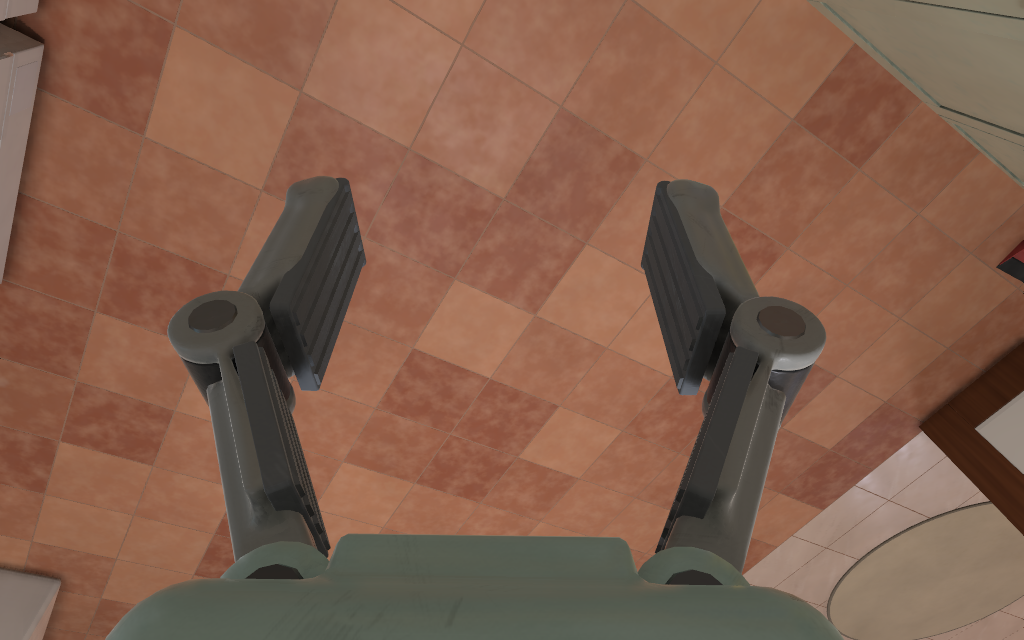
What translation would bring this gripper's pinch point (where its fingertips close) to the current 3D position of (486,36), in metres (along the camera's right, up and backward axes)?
(-0.051, 0.570, -1.073)

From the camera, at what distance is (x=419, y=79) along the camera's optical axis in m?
1.241

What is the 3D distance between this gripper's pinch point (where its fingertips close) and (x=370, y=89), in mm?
1240

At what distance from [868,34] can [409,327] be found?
1209 millimetres

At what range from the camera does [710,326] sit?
0.342 ft

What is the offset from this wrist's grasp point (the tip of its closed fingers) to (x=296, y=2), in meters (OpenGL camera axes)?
(-0.419, 0.603, -1.003)

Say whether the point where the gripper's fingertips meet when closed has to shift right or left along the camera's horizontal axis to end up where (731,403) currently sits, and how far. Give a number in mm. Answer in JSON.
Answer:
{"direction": "right", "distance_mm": 35}

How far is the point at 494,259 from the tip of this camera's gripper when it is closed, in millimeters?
1373

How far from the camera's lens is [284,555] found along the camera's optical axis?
0.069 meters

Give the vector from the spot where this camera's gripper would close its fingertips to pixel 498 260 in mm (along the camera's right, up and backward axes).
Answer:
(-33, 136, -1368)

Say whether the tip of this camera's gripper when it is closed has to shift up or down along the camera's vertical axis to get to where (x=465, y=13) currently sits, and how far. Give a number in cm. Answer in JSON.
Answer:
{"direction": "up", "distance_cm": 60.3}

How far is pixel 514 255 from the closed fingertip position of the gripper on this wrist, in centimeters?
137.3

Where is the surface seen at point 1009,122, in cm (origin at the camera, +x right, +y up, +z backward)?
(89.7, 35.6, -105.1)

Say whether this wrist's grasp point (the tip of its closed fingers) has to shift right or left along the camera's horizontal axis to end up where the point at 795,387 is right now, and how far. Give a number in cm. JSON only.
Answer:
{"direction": "right", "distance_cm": 5.1}

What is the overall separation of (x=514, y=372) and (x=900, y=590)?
7.501 feet

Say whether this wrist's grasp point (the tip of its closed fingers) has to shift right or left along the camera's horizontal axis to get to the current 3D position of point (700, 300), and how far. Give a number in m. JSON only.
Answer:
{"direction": "right", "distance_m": 0.036}

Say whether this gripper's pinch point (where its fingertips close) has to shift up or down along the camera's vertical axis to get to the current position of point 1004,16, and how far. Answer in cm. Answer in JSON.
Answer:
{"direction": "up", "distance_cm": 34.1}

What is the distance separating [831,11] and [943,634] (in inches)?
129.97

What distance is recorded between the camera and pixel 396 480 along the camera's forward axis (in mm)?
1917

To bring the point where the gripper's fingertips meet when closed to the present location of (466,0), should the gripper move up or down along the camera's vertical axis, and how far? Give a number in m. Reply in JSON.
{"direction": "up", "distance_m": 0.623}
